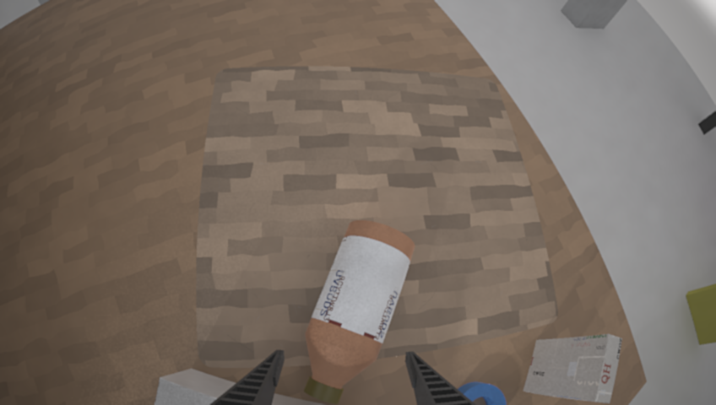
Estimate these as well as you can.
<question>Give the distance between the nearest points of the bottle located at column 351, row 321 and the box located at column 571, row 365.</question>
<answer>17.6cm</answer>
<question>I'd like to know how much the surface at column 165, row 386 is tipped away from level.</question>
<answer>1 deg</answer>
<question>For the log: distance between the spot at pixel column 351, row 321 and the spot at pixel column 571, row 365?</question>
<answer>21.0cm</answer>
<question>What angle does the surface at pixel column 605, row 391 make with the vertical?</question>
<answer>90 deg</answer>
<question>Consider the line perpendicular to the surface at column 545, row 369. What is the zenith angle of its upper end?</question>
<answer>90 deg</answer>
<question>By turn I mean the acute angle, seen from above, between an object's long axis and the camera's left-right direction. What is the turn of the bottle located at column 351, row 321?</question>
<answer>70 deg</answer>
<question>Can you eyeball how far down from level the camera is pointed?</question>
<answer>66 deg</answer>
